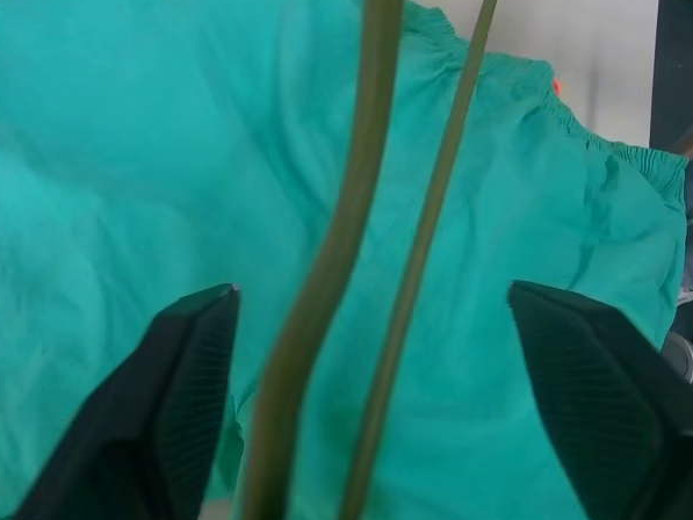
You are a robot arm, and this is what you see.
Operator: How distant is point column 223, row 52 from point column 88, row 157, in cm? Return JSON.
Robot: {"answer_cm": 9.2}
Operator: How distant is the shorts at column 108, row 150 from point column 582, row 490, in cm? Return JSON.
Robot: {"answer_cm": 20.3}
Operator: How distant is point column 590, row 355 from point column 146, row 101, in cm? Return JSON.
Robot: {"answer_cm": 21.2}
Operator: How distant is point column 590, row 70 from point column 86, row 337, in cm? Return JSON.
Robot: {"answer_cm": 38.5}
